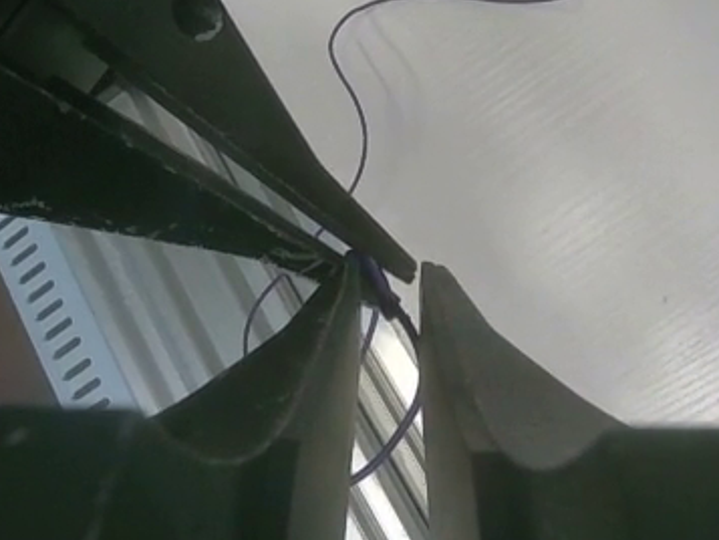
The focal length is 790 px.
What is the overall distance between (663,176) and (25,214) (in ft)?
0.89

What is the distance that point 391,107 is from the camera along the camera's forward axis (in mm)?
352

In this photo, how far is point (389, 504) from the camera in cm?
34.8

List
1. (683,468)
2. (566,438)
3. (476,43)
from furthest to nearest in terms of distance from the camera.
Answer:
1. (476,43)
2. (566,438)
3. (683,468)

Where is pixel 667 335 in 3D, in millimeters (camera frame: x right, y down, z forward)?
(124, 26, 314)

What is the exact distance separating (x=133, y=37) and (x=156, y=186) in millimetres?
25

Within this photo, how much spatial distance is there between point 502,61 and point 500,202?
0.06 m

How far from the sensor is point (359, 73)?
358 millimetres

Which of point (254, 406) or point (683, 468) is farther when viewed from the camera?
point (254, 406)

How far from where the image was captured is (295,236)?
14.5 centimetres

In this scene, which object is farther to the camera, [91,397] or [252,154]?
[91,397]

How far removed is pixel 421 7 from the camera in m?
0.35

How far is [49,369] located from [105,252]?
0.213 feet

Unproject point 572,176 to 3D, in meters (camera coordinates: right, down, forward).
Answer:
(0.090, -0.040, 0.326)

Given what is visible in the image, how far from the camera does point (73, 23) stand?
96 mm

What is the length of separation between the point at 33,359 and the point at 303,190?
314mm

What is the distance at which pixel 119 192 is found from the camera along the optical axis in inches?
4.60

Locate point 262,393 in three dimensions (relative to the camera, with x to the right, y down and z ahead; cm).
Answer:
(-1.0, 1.3, 8.6)

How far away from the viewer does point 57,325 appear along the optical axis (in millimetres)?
402

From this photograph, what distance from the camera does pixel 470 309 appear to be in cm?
11.8

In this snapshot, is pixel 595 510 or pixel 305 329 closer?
pixel 595 510

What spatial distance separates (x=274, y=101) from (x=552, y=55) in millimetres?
234

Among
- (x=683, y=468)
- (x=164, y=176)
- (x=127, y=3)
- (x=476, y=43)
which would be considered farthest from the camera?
(x=476, y=43)
